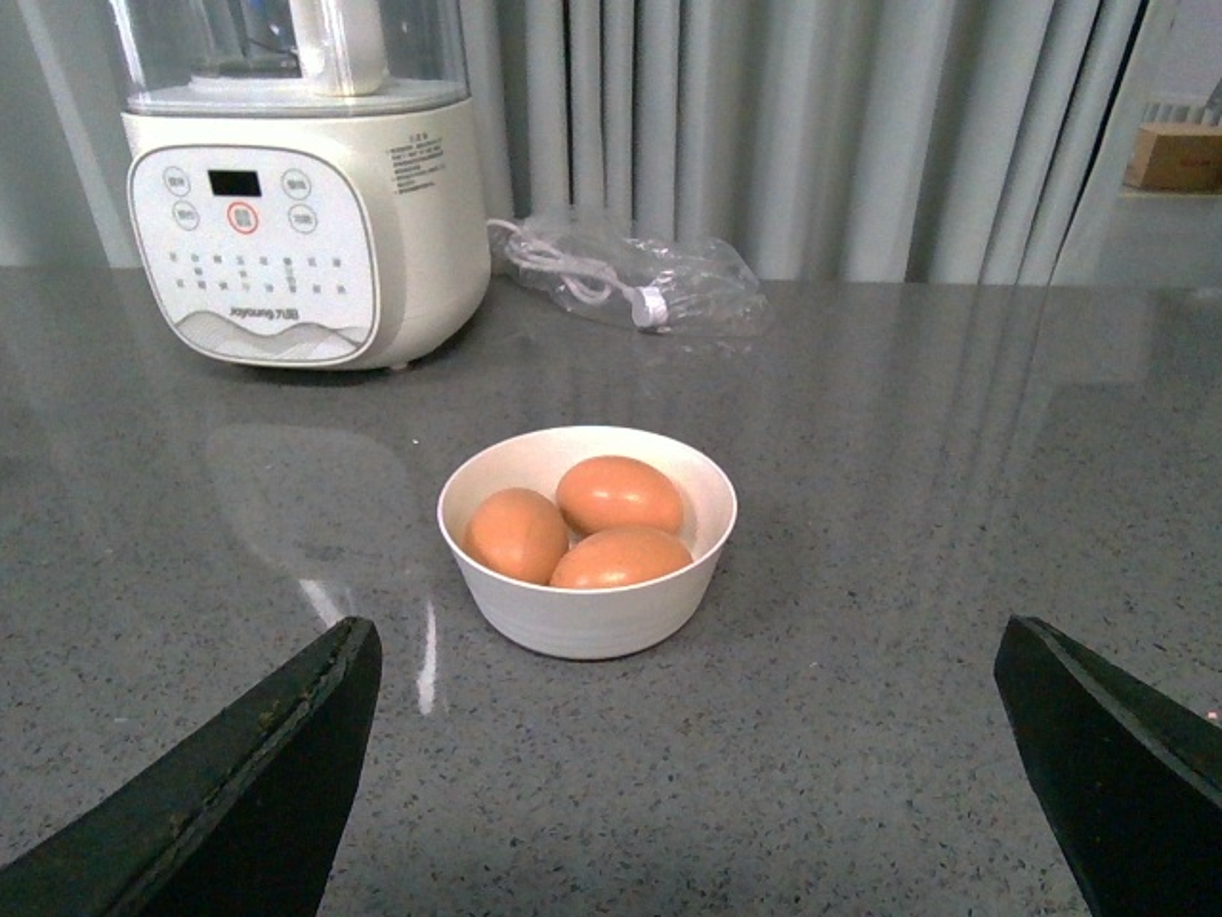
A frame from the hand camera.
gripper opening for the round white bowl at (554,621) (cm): 11
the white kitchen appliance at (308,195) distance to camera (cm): 43
